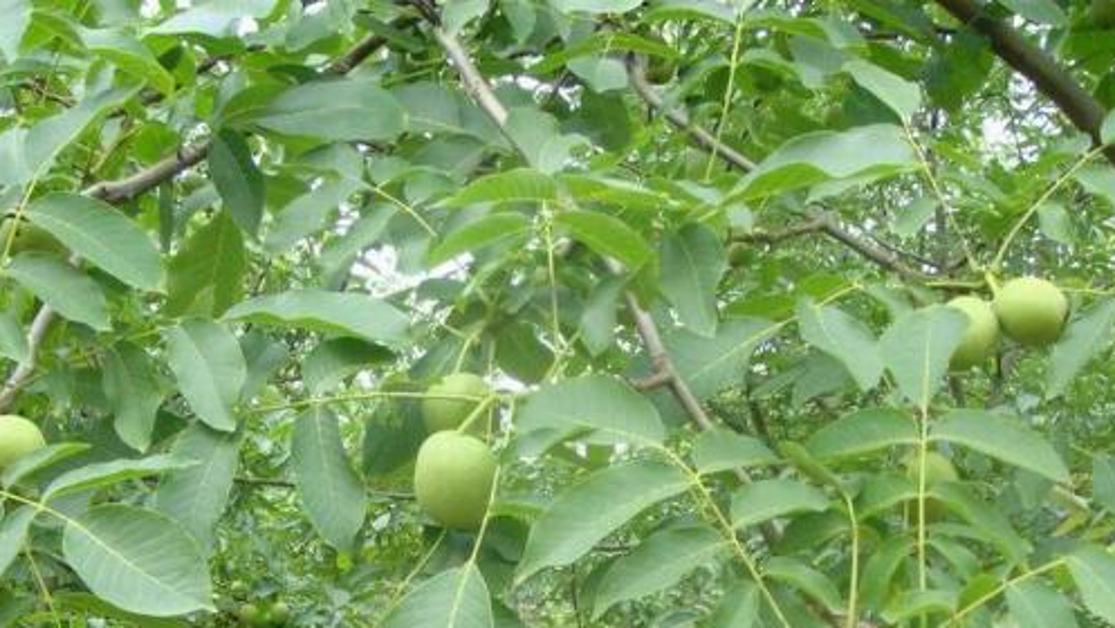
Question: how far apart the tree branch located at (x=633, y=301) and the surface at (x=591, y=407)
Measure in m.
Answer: That's roughly 0.136 m.

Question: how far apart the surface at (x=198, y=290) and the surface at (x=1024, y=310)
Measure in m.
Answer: That's roughly 0.527 m.

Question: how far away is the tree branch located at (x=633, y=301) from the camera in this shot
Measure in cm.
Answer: Its depth is about 111.8 cm.

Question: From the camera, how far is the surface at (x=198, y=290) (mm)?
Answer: It's about 1295 mm away.

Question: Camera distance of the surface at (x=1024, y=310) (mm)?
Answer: The surface at (x=1024, y=310) sits about 1135 mm away.

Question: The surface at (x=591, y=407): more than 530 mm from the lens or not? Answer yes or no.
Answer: Yes

